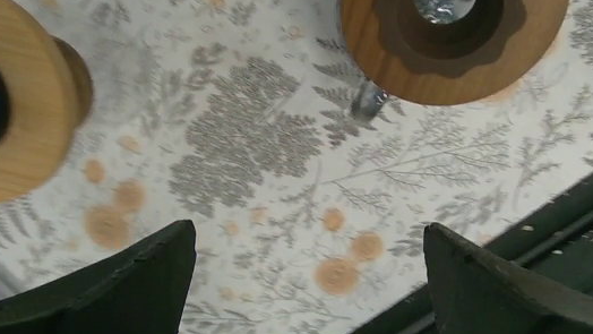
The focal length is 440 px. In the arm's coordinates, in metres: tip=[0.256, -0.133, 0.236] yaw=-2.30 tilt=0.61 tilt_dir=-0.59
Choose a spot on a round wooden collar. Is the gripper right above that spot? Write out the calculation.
Round wooden collar: pixel (460, 62)
Spot straight below the gripper: (334, 125)
Error right in the picture ~ 0.065 m
Error up in the picture ~ 0.054 m
Picture right, in the arm's axes = (cos(yaw), sin(yaw)) = (cos(-2.30), sin(-2.30)) = (-0.666, -0.746)
Picture up, in the arm's axes = (-sin(yaw), cos(yaw)) = (0.746, -0.666)
Move = error right * picture right + error up * picture up = 0.065 * (-0.666, -0.746) + 0.054 * (0.746, -0.666) = (-0.003, -0.084) m
New position = tip + move = (0.256, -0.133) + (-0.003, -0.084) = (0.253, -0.217) m
Length of the move = sqrt((-0.003)**2 + (-0.084)**2) = 0.084 m
Lined up (within 0.02 m)? 0.084 >= 0.02, so no
